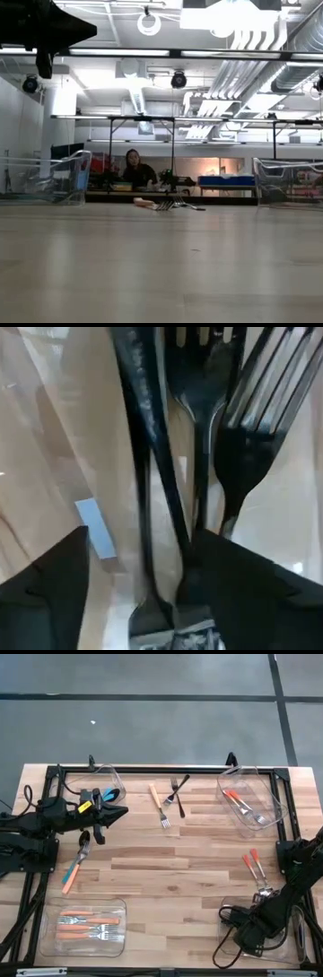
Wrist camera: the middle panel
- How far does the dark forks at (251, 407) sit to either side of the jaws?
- right 1.2 inches
